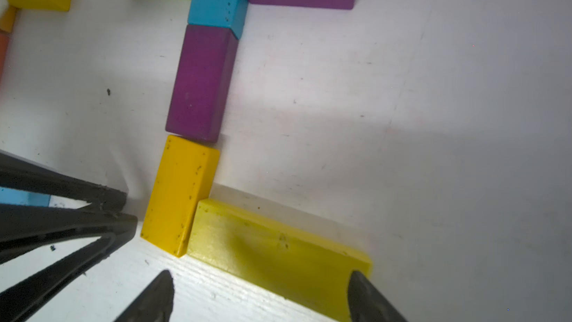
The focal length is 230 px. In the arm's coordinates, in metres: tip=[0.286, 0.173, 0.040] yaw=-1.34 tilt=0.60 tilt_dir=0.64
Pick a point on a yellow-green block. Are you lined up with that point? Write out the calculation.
Yellow-green block: pixel (277, 262)
Spot straight below the gripper: (268, 263)
Offset right in the image ≈ 0.006 m
Offset up in the image ≈ 0.002 m
Image right, in the arm's axes = (cos(yaw), sin(yaw)) = (cos(-1.34), sin(-1.34)) = (0.229, -0.973)
Image up, in the arm's axes = (-sin(yaw), cos(yaw)) = (0.973, 0.229)
Move = offset right × image right + offset up × image up = 0.006 × (0.229, -0.973) + 0.002 × (0.973, 0.229) = (0.003, -0.005) m
Goal = tip + move = (0.286, 0.173) + (0.003, -0.005) = (0.289, 0.168) m
Length of the move = √(0.003² + (-0.005)²) = 0.006 m
Lined up (within 0.02 m)? 0.006 < 0.02, so yes
